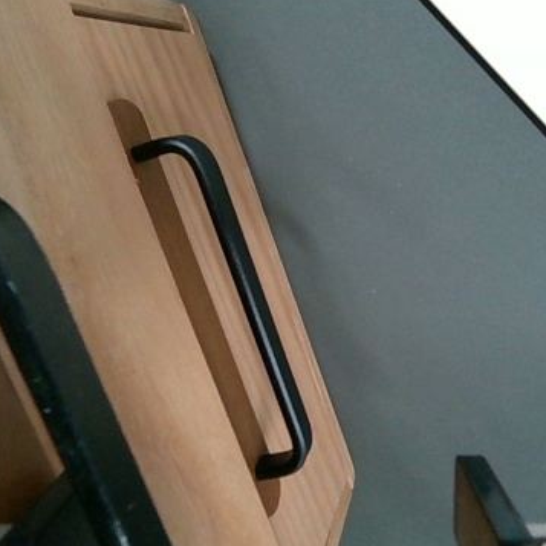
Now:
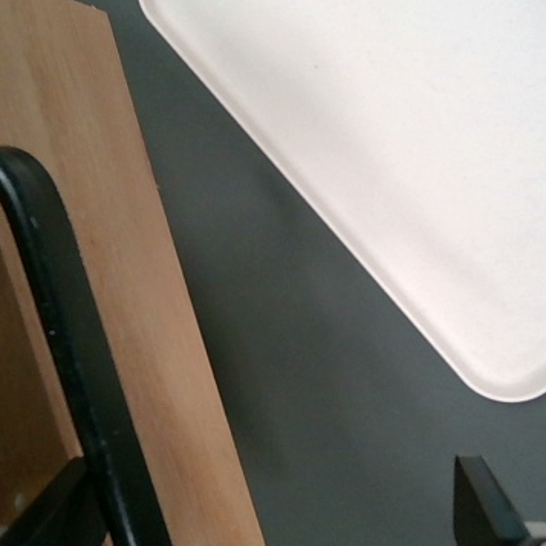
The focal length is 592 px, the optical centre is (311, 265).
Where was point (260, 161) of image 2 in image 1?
[453, 53]
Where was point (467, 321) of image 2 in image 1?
out of view
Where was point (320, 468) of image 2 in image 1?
[506, 403]
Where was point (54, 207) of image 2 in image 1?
moved
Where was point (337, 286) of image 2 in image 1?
[542, 199]
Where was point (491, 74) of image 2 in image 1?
out of view
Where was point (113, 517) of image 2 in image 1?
on the gripper
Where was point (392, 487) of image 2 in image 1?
out of view
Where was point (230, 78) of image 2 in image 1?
out of view
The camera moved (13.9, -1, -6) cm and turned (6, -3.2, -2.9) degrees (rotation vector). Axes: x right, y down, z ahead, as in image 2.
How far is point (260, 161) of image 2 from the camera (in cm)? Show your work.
Match in image 1: (453, 53)
Lens distortion: small
With the camera's turn undone = (453, 53) rotated by (-6, 3.2, 2.9) degrees = (492, 126)
Shift in x = 492 - 260 = 232 px
Pixels from centre = 492 - 311 = 181 px
Depth = (focal length * move right - pixels from centre * move ahead) / shift = (592 * 13.9 - 181 * (-6)) / 232 = (8228.8 - (-1086)) / 232 = 9314.8 / 232 = 40.1 cm
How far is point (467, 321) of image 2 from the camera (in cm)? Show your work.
Match in image 1: out of view, so can't triangulate
Estimated depth ~ 37.5 cm
